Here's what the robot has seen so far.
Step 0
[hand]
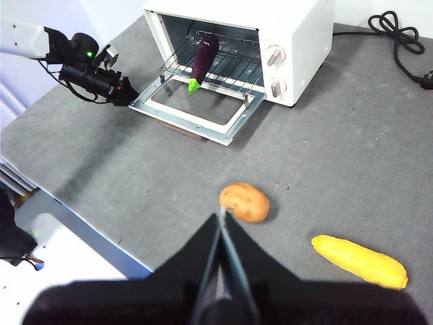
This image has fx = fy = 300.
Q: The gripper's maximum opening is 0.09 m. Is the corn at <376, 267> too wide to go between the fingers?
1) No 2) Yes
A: 1)
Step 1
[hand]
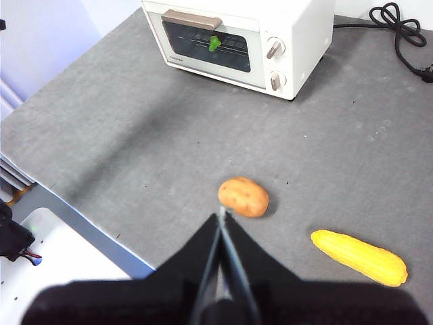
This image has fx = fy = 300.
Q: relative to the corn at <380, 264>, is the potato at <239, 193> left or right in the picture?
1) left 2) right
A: 1)
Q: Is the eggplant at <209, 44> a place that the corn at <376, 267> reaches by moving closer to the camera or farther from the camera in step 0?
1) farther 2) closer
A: 1)
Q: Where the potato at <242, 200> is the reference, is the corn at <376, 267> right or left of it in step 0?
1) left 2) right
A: 2)
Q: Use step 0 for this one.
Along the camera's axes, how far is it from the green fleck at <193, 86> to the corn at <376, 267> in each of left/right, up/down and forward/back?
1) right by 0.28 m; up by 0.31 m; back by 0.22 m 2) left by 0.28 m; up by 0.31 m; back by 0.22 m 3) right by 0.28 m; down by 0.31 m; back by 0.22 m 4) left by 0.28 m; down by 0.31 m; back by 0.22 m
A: 3)
